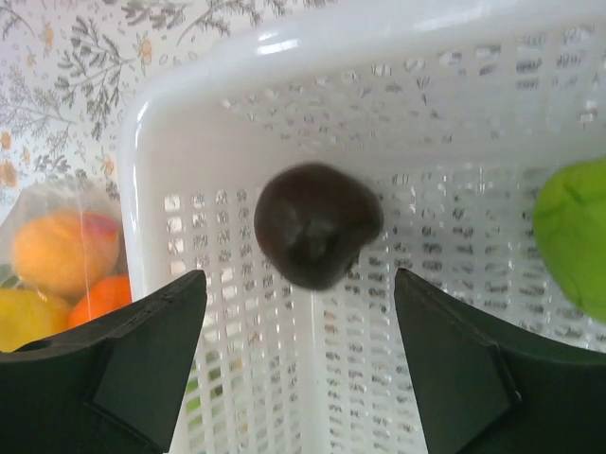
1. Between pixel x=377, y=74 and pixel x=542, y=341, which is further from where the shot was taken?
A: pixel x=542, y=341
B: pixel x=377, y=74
B
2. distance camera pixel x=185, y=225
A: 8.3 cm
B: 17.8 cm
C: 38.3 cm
B
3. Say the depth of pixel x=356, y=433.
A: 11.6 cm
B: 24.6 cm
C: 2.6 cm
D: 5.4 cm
B
